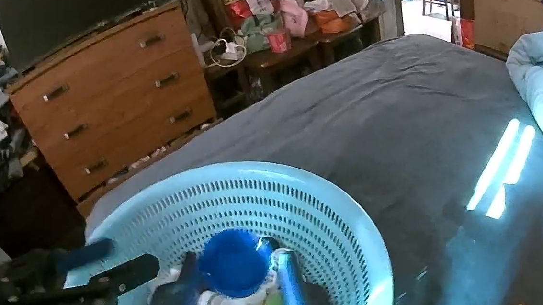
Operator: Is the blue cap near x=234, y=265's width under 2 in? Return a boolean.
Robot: True
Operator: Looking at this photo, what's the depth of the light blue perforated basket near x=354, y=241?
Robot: 11.1 in.
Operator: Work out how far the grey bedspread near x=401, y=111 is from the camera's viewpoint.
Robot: 22.9 in.
